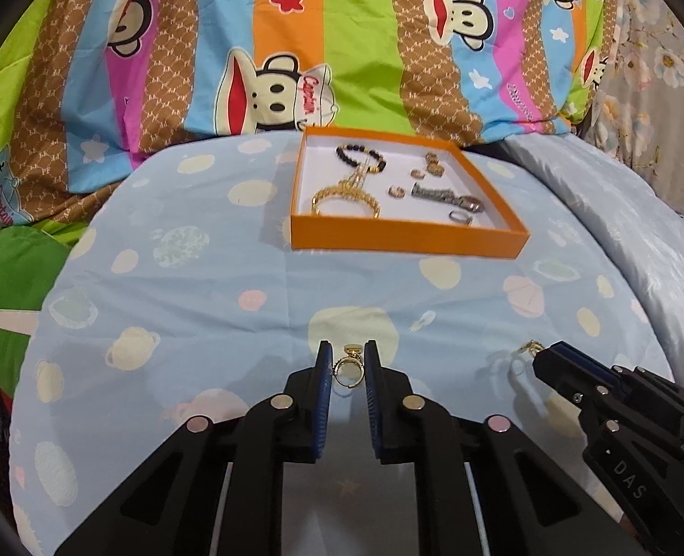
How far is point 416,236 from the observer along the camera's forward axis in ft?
0.667

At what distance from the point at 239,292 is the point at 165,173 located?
0.232 m

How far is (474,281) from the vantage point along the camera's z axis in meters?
0.203

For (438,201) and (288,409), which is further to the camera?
(438,201)

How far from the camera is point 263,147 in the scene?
0.330 metres

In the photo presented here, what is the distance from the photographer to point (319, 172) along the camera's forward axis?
0.292m

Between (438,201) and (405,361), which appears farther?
(438,201)

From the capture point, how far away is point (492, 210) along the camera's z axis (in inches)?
10.40

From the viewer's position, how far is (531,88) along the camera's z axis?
1.603 feet

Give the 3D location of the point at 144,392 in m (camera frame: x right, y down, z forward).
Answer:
(-0.117, 0.067, 0.124)

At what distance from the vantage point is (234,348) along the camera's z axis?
15.3cm

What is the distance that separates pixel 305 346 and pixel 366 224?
93 mm

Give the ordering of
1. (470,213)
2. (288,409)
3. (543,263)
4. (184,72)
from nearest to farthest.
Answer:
(288,409) < (543,263) < (470,213) < (184,72)

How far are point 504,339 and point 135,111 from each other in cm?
64.7

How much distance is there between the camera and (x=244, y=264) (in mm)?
196

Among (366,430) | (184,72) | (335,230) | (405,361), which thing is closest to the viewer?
(366,430)

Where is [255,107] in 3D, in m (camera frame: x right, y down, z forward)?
(-0.142, -0.278, 0.381)

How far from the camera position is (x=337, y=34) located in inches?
14.52

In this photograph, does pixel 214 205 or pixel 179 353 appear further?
pixel 214 205

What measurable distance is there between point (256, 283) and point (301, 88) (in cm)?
40.1

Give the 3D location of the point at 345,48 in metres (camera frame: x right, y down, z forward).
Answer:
(0.004, -0.415, 0.380)

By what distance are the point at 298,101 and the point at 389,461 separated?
493mm

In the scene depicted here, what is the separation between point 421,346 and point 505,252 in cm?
13.1
